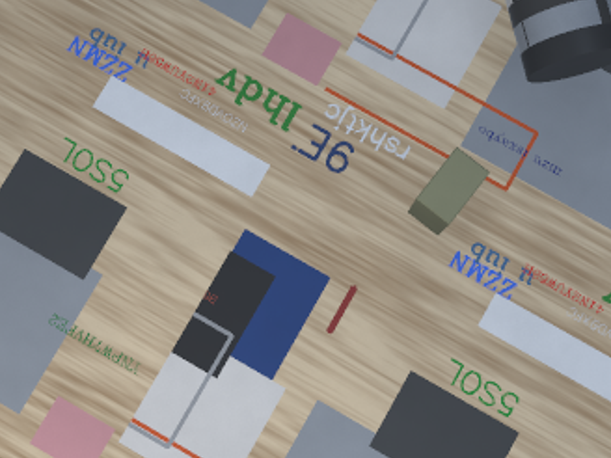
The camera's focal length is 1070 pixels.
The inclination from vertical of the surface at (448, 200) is 90°.
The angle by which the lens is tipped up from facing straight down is 6°.
